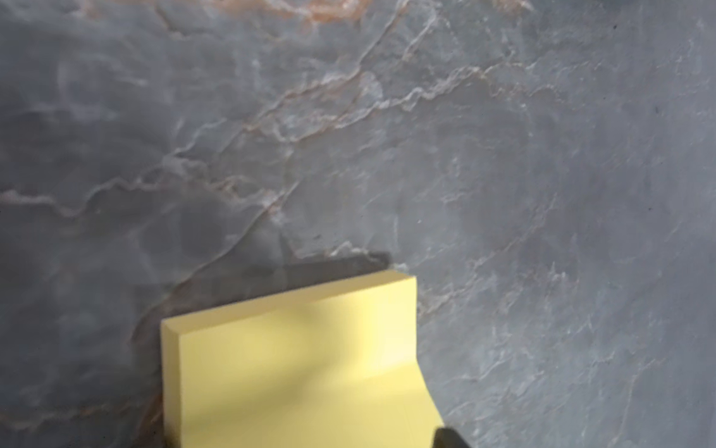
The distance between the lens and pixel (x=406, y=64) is 139 mm.
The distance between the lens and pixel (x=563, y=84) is 216 mm.
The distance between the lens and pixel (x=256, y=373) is 97 mm.
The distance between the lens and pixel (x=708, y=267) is 461 mm.
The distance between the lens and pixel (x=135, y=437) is 89 mm.
